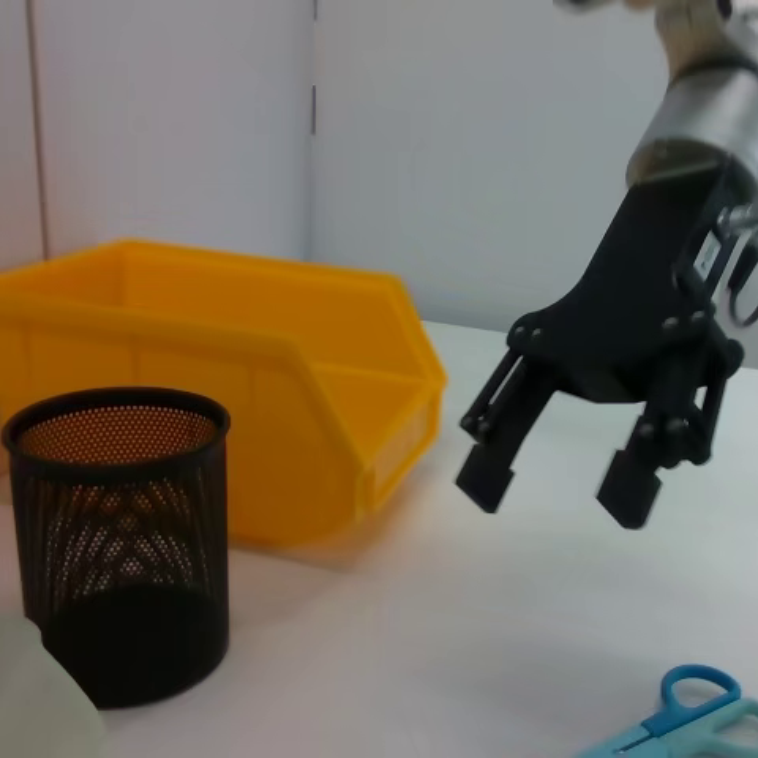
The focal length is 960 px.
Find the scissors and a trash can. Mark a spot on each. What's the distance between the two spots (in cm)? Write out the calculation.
Scissors: at (679, 733), depth ≈ 37.5 cm
Trash can: at (117, 469), depth ≈ 34.3 cm
Difference in the image plane ≈ 23.0 cm
Depth difference = 37.5 − 34.3 = 3.2 cm
Total distance = √(difference in the image plane² + depth difference²) = √(23.0² + 3.2²) = 23.2 cm
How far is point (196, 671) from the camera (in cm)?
39.3
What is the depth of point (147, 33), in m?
0.62
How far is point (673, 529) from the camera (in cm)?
55.6
